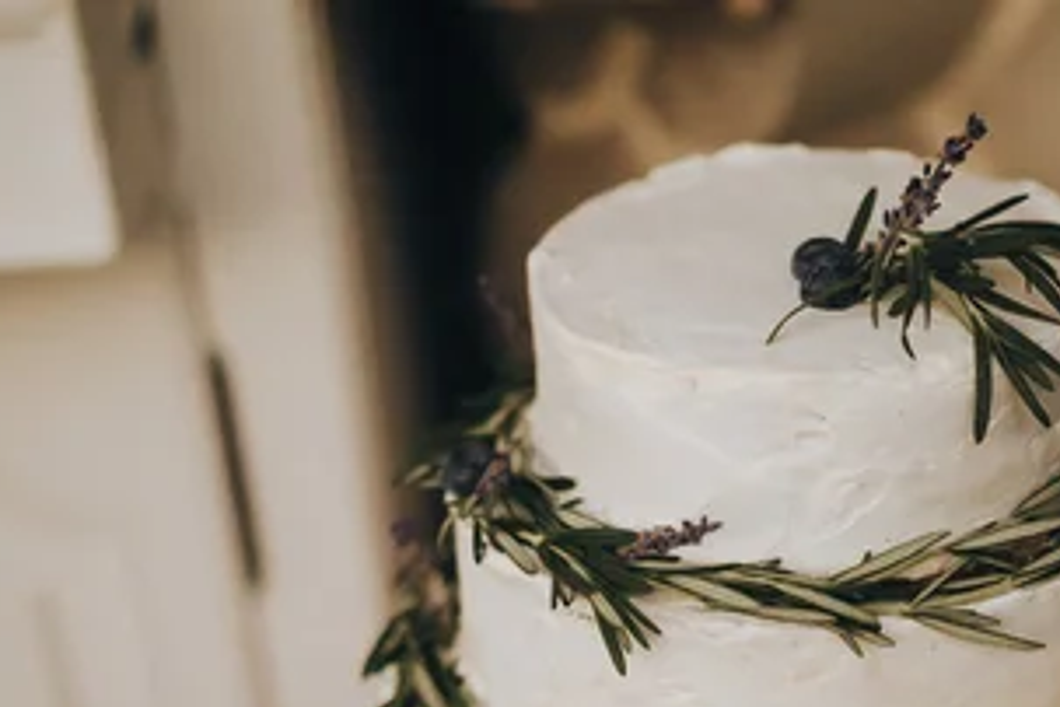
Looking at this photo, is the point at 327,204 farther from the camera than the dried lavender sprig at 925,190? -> Yes.
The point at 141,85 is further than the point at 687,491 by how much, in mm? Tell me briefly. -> 307 millimetres, approximately.
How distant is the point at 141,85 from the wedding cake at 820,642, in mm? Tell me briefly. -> roughly 473 millimetres
